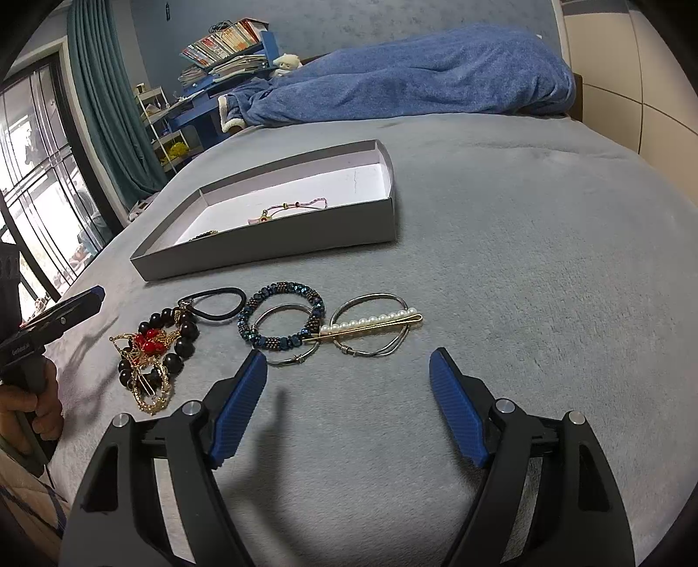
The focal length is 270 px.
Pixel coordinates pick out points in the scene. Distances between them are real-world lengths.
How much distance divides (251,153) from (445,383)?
0.76 meters

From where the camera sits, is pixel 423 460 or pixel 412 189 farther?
pixel 412 189

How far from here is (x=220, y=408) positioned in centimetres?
7.3

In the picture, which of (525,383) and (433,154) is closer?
(525,383)

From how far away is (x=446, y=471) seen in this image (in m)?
0.09

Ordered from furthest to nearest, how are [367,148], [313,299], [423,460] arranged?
[367,148] > [313,299] > [423,460]

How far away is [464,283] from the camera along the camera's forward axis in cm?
16.1

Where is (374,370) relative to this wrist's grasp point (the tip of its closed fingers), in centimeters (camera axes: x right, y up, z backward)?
(1.3, -0.7, -0.3)

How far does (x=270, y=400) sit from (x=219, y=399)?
57mm

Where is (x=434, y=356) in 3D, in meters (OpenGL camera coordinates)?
(0.039, -0.032, -0.112)

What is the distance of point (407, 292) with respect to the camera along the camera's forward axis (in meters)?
0.17

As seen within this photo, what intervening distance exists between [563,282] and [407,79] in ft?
3.01

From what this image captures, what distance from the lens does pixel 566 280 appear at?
14.0 cm

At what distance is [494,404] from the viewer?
0.235 feet

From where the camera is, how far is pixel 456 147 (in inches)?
14.82

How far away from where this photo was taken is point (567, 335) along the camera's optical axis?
0.11 meters

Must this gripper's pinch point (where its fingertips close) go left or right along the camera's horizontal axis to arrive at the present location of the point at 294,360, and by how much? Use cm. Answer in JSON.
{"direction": "left", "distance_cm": 3.0}

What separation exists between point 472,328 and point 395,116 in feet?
2.93

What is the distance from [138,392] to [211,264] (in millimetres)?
137

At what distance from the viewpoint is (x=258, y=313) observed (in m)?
0.18

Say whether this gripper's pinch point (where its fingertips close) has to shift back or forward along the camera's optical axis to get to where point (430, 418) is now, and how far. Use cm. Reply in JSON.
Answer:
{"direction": "back", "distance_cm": 2.3}

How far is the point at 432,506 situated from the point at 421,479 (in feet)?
0.04

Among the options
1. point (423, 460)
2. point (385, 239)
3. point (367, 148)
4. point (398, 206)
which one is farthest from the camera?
point (367, 148)

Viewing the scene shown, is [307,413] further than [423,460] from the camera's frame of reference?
Yes

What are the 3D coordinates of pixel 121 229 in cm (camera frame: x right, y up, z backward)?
(-180.5, 45.5, -156.7)

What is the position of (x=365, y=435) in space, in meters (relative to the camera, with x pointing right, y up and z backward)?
(0.009, -0.067, -0.107)

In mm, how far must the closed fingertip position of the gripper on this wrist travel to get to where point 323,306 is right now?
50
